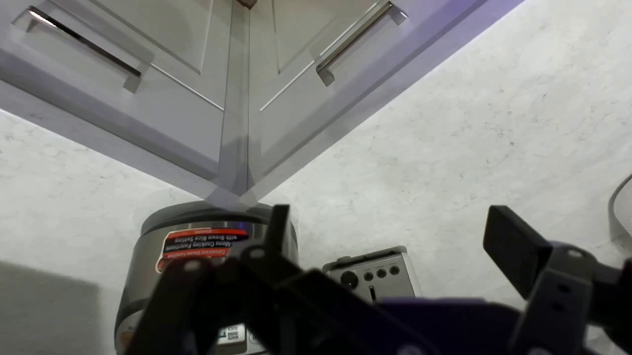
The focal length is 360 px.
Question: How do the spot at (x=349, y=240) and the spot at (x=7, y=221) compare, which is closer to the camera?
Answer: spot at (x=7, y=221)

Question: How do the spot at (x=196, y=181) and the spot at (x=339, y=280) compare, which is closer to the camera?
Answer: spot at (x=196, y=181)

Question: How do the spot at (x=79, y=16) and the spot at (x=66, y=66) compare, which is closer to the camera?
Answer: spot at (x=66, y=66)

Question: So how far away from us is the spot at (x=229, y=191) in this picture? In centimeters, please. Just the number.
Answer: 52.9

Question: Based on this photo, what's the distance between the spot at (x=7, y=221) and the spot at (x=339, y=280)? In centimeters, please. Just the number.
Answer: 47.0

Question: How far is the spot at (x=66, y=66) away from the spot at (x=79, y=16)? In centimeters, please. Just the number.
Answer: 12.4

